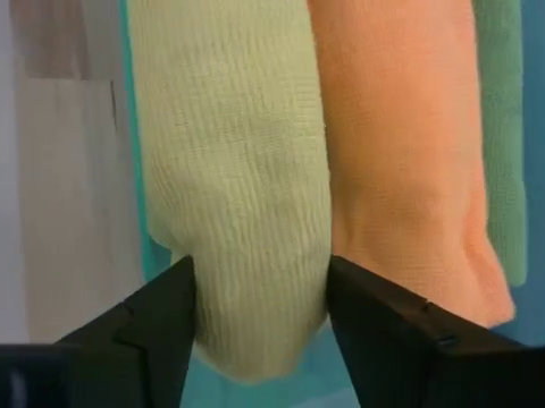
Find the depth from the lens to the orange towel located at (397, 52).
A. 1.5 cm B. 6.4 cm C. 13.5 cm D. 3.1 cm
C
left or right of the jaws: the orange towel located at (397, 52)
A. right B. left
A
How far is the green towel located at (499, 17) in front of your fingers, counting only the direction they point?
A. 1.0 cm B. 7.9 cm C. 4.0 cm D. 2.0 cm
B
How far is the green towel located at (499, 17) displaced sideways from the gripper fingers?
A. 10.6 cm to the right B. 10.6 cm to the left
A
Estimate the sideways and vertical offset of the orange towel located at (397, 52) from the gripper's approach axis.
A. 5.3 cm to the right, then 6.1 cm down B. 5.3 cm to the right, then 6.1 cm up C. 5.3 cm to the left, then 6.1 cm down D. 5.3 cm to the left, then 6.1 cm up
B
